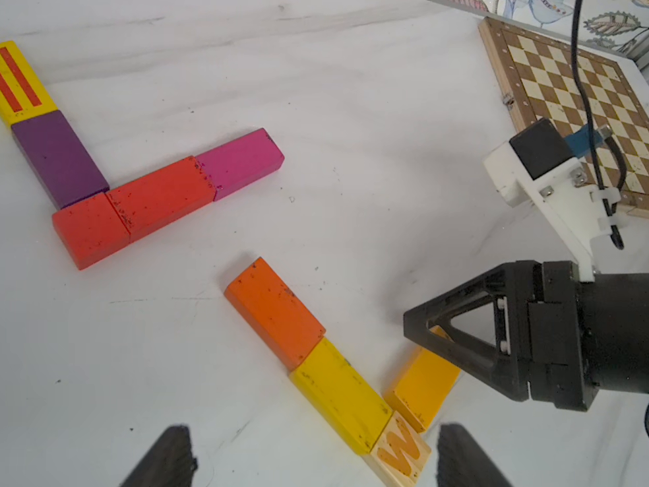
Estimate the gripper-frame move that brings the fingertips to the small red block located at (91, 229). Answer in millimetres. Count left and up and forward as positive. (+125, -36, +151)
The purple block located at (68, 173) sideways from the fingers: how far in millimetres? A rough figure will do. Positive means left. +143
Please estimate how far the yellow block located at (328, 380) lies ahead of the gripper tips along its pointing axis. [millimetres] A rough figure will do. 123
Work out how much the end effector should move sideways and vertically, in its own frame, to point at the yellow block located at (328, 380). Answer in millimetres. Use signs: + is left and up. (-7, -114)
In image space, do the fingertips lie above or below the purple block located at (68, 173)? Below
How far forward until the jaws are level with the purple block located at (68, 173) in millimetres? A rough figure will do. 174
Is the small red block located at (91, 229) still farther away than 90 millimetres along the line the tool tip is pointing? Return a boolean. True
